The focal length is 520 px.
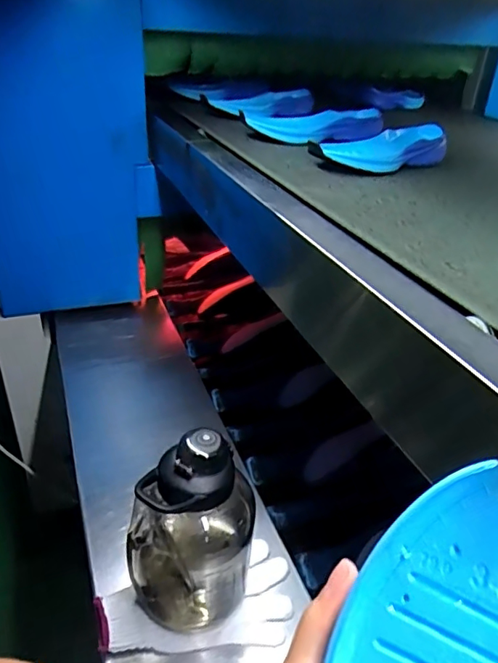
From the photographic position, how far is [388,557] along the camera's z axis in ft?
0.652

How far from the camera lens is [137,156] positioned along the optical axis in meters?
0.950

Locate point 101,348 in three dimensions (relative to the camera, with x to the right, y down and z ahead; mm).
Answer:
(-270, 31, 955)

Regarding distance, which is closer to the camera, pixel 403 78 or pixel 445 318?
pixel 445 318

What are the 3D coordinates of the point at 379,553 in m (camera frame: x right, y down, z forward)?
(0.050, 0.085, 0.199)

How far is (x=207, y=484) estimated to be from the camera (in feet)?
1.615

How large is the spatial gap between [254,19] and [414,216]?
58.6 centimetres

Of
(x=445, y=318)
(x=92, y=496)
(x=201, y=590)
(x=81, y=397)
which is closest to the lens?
(x=445, y=318)

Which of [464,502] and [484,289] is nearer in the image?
[464,502]

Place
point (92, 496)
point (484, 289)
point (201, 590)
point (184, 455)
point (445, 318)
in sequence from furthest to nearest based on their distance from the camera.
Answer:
point (92, 496), point (201, 590), point (184, 455), point (484, 289), point (445, 318)

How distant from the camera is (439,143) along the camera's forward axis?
28.87 inches

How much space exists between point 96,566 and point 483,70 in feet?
4.245

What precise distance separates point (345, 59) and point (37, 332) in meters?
0.858

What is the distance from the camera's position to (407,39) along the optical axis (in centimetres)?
111.2

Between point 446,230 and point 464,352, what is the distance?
245mm

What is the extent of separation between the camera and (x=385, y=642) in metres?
0.194

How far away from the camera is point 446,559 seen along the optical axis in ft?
0.630

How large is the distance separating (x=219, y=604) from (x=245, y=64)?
93.9cm

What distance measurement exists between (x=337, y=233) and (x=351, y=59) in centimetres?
82.3

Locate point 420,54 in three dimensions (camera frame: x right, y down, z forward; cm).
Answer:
(38.3, -61.8, 116.0)

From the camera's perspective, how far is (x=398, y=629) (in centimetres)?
19.4

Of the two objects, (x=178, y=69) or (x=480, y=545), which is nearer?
(x=480, y=545)

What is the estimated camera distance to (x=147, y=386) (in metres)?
0.900
